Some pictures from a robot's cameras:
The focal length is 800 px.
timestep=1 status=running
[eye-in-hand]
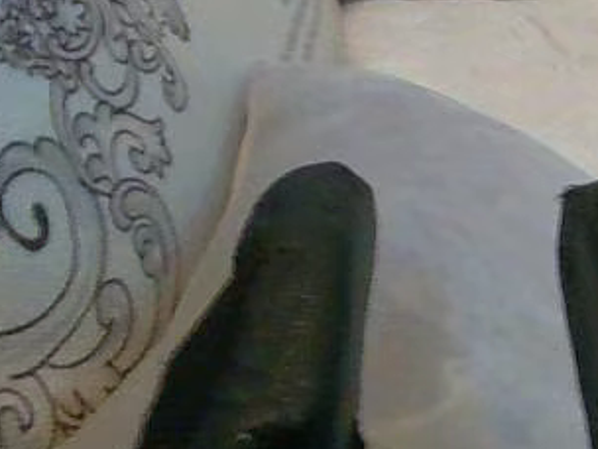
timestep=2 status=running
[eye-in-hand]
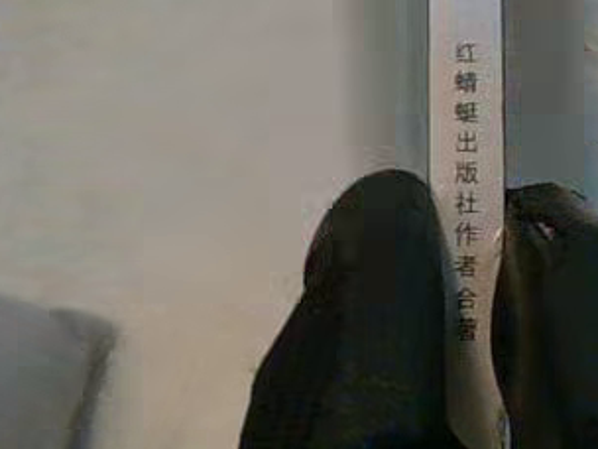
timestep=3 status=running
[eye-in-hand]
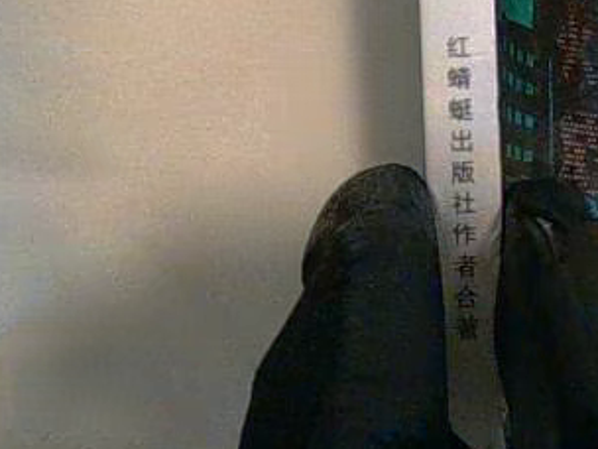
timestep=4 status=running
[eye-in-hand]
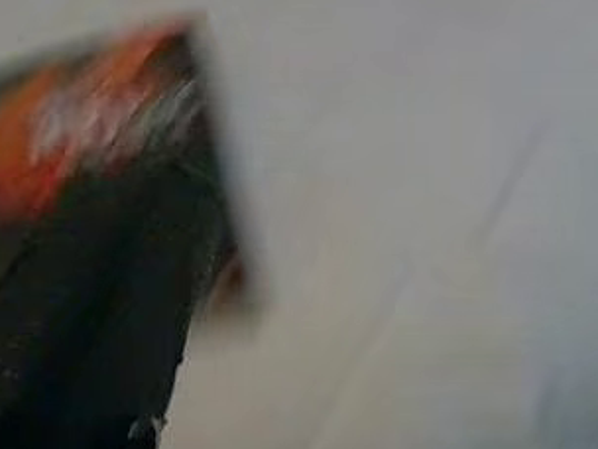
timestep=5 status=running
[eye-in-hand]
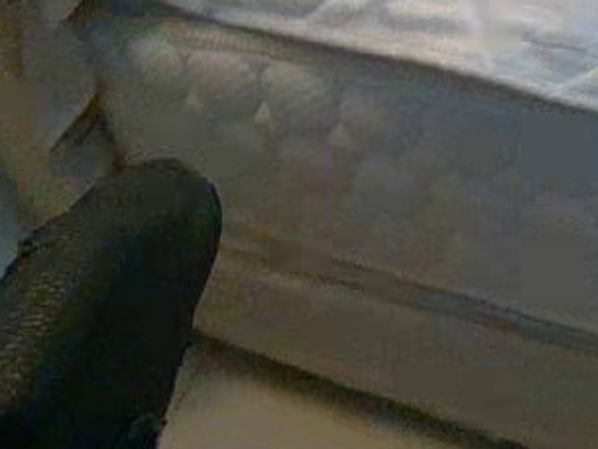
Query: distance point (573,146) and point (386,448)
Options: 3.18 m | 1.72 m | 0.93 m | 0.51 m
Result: 0.51 m
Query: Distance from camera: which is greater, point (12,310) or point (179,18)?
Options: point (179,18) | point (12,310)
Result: point (179,18)
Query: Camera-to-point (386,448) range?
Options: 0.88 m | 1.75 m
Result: 0.88 m
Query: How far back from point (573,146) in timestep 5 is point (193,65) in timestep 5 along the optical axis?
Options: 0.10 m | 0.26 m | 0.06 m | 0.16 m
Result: 0.16 m
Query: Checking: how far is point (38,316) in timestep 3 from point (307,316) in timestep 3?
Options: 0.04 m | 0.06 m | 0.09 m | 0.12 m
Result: 0.09 m
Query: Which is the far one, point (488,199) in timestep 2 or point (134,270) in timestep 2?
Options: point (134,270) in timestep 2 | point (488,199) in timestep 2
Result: point (134,270) in timestep 2
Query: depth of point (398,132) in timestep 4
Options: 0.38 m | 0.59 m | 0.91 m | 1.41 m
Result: 0.38 m
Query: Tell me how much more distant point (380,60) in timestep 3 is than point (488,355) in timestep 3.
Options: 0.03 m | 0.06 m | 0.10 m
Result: 0.06 m
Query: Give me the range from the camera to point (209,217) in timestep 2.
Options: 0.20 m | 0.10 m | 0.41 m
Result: 0.41 m
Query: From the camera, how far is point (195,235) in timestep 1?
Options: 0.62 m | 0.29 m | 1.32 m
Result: 0.29 m
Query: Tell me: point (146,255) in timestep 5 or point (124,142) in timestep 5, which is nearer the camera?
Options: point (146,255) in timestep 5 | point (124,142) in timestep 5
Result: point (146,255) in timestep 5
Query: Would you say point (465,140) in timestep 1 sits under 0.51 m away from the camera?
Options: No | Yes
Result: Yes
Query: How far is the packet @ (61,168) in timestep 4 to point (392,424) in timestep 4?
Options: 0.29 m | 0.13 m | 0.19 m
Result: 0.19 m
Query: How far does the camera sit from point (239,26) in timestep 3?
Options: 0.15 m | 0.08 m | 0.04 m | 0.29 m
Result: 0.15 m
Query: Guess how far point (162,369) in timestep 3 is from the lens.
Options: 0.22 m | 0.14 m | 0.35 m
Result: 0.14 m
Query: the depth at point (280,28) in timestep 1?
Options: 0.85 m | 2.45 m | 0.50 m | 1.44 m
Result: 0.50 m
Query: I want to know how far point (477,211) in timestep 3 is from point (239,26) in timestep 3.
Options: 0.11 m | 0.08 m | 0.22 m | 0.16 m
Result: 0.08 m
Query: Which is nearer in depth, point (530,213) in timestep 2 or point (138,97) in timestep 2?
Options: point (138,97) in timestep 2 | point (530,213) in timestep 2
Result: point (530,213) in timestep 2
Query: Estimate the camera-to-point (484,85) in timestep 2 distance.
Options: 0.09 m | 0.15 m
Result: 0.09 m
